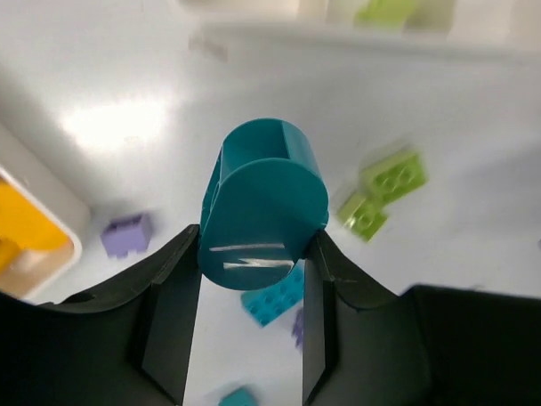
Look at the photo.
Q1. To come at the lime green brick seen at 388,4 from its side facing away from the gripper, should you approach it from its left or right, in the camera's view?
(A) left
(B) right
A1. B

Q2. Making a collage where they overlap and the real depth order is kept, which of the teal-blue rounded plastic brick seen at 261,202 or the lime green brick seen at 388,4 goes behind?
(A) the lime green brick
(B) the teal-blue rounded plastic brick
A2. A

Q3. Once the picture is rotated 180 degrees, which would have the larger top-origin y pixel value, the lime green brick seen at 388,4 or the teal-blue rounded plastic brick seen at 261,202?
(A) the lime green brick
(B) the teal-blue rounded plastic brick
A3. A

